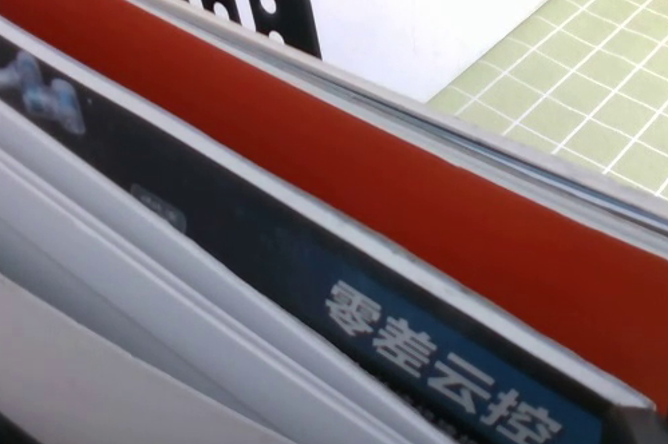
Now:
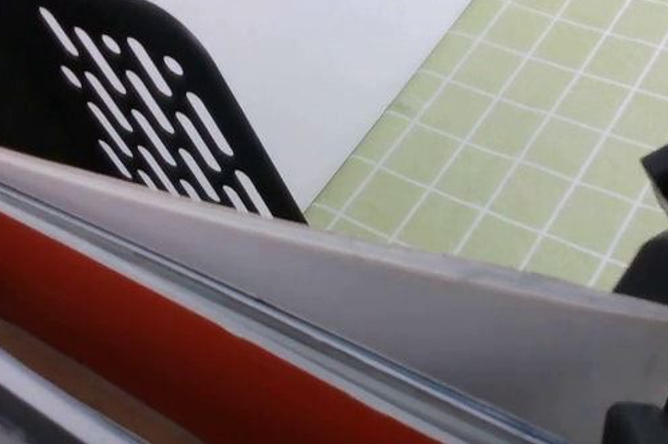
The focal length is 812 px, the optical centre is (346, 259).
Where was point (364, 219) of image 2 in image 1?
hidden
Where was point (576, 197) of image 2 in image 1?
hidden
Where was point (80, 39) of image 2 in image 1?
out of view
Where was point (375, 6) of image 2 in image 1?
[394, 41]
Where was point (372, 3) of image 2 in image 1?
[392, 38]
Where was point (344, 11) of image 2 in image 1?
[369, 37]
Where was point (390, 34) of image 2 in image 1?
[399, 72]
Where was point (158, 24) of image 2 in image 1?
out of view
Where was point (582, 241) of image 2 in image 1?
hidden
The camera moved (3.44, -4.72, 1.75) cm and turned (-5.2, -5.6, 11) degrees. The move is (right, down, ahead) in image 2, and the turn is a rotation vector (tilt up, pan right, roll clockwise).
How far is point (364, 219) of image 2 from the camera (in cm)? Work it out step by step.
Match in image 1: hidden, so can't triangulate
Estimated depth ~ 57.4 cm
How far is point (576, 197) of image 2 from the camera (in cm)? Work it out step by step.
Match in image 1: hidden, so can't triangulate
Estimated depth ~ 56.5 cm
